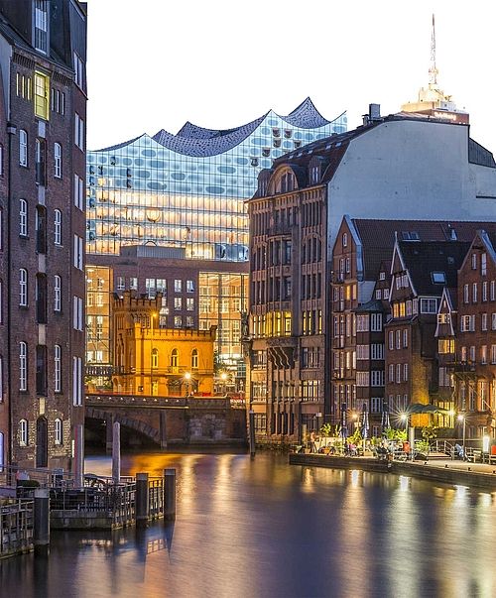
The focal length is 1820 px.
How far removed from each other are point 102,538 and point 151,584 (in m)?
9.36

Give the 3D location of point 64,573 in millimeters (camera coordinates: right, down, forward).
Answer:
(-6498, 9755, 64688)

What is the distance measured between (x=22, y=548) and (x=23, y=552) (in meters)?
0.16

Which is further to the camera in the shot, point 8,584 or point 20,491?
point 20,491

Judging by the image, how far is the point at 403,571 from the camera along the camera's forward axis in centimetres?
6888

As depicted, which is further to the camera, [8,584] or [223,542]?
[223,542]

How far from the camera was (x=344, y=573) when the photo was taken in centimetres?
6812

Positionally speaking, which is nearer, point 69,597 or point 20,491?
point 69,597

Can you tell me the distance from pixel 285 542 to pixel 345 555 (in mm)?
5417

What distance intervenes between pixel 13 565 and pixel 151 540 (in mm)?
10206

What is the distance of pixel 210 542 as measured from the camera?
253 feet

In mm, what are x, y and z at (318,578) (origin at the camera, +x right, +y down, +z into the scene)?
(2593, 10229, 66625)

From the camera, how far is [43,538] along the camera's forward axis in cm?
6819

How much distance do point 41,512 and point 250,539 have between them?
46.4ft

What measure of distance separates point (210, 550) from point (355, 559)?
19.7 ft

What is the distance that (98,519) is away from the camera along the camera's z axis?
2950 inches

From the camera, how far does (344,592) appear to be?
63.2m

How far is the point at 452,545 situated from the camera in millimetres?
77625

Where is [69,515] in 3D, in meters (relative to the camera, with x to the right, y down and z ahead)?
(-7.28, 8.84, 74.50)

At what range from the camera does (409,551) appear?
75.5 meters

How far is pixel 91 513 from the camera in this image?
75000mm
